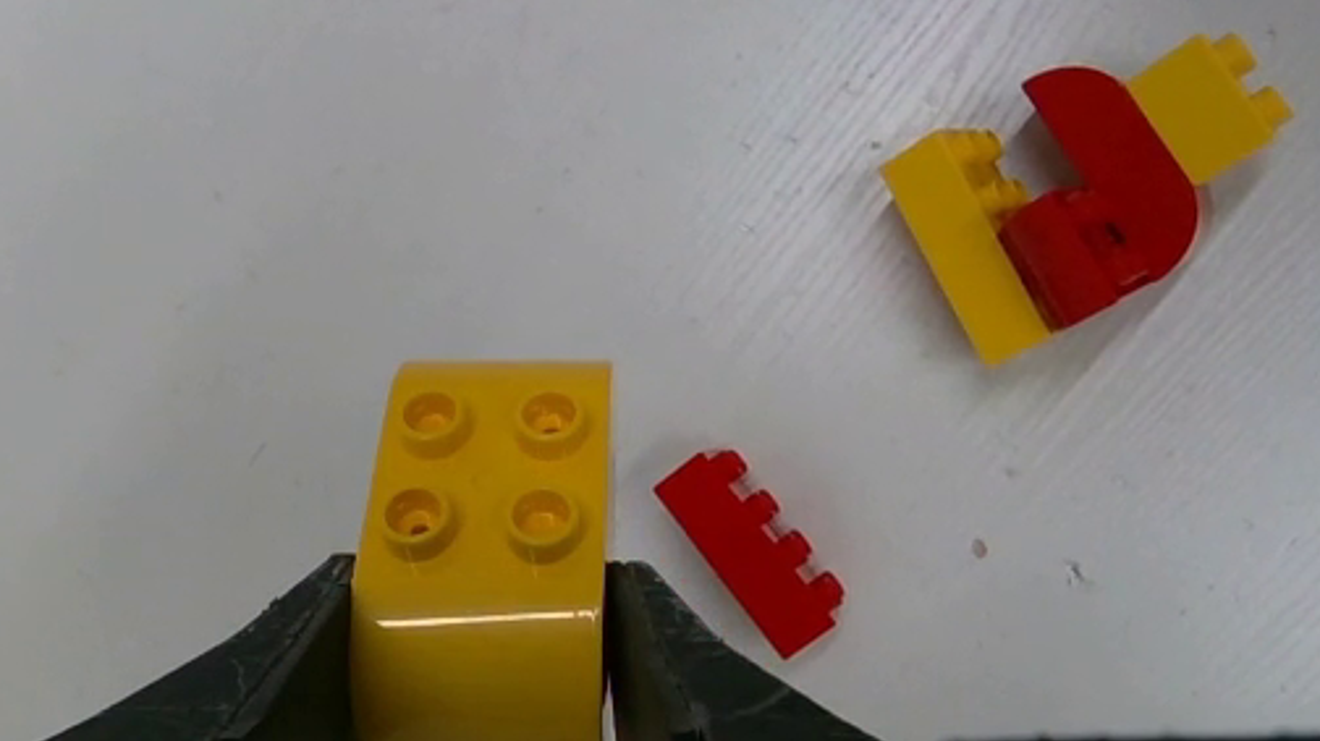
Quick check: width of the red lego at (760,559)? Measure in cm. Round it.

2 cm

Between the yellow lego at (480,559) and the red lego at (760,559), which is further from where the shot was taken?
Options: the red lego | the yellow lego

the red lego

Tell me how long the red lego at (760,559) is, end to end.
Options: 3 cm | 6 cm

6 cm

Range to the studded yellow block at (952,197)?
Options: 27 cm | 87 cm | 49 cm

27 cm

